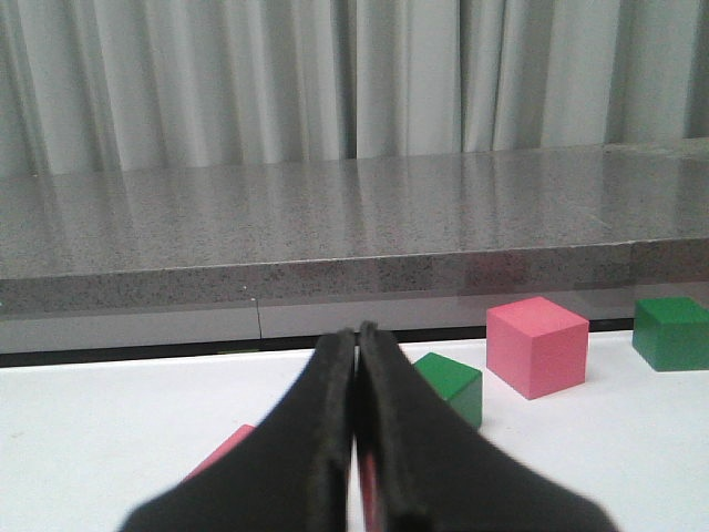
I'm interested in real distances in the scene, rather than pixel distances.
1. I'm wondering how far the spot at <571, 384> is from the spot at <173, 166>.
38 inches
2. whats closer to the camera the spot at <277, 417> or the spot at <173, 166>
The spot at <277, 417>
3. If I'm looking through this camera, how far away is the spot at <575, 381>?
18 inches
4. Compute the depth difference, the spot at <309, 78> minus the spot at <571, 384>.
25 inches
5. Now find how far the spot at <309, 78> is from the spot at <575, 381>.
33 inches
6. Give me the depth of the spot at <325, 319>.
22 inches
